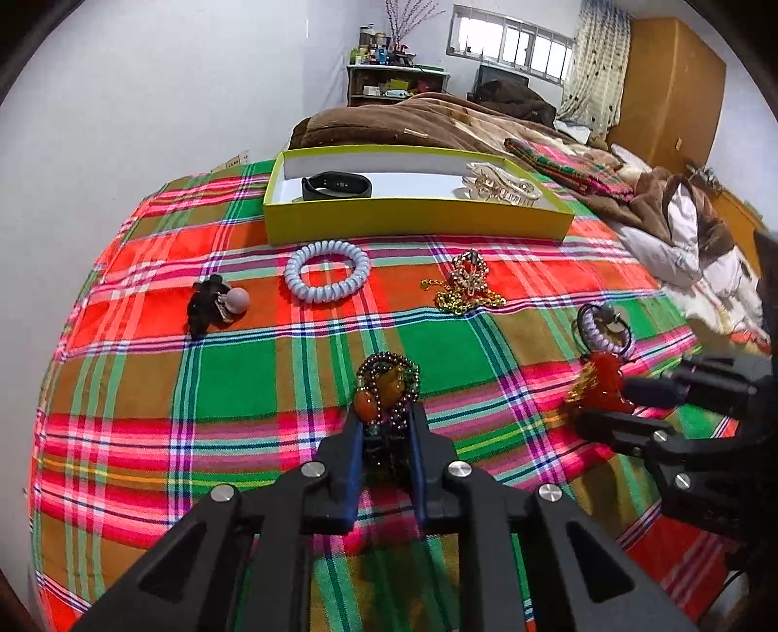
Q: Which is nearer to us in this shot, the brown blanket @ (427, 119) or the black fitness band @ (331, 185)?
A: black fitness band
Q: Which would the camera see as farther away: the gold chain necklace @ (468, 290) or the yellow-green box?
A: yellow-green box
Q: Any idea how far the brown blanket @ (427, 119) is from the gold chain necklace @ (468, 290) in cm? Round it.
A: 56
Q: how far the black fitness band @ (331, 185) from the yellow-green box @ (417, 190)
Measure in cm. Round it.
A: 9
